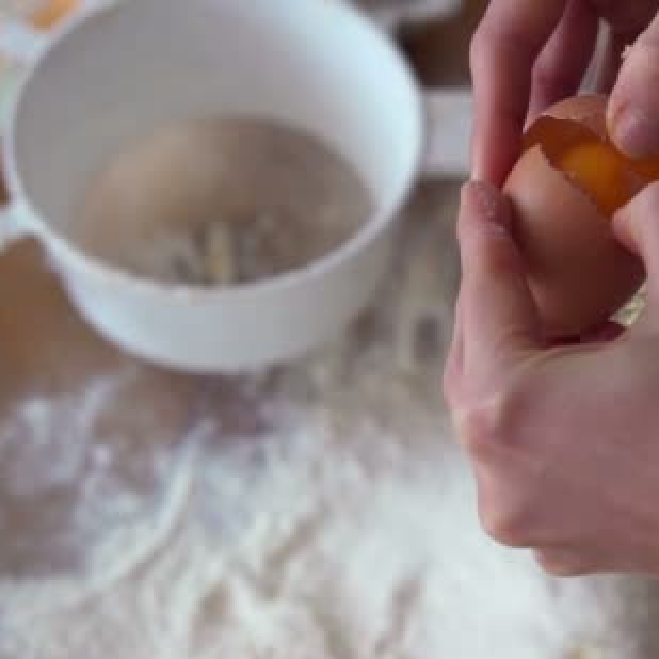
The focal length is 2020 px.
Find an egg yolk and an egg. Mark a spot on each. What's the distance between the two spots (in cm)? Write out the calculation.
Egg yolk: at (593, 163), depth ≈ 47.6 cm
Egg: at (576, 216), depth ≈ 46.7 cm
Difference across the image ≈ 1.4 cm
Depth difference = 47.6 - 46.7 = 0.9 cm
Straight-line distance = √(difference across the image² + depth difference²) = √(1.4² + 0.9²) = 1.7 cm
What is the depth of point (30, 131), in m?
0.637
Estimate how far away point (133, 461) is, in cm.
65.7
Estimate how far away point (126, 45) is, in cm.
66.2
